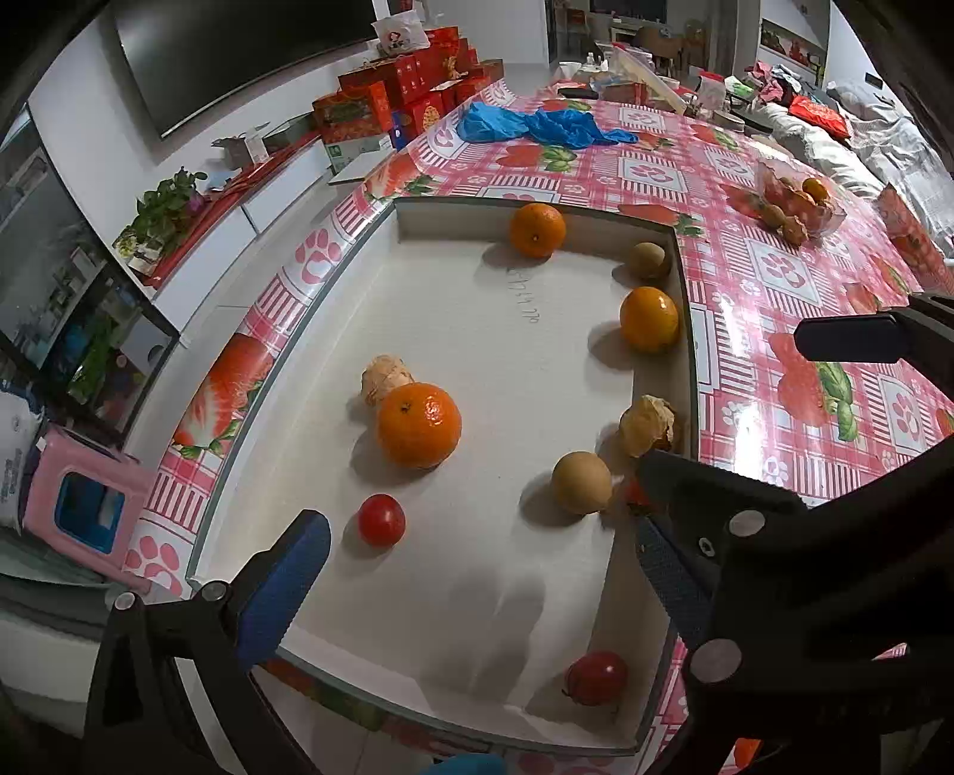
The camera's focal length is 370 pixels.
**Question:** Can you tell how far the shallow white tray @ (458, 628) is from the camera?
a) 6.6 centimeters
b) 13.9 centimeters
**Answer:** b

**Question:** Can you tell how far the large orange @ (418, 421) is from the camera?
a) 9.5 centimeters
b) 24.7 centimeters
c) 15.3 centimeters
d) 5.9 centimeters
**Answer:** c

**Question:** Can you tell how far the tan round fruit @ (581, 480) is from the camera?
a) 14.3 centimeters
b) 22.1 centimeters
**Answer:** a

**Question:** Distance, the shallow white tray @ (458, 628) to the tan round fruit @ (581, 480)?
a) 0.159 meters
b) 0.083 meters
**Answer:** b

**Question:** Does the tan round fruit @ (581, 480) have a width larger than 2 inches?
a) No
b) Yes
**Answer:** a

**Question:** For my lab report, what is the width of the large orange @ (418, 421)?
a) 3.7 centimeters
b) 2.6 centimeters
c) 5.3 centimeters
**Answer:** a

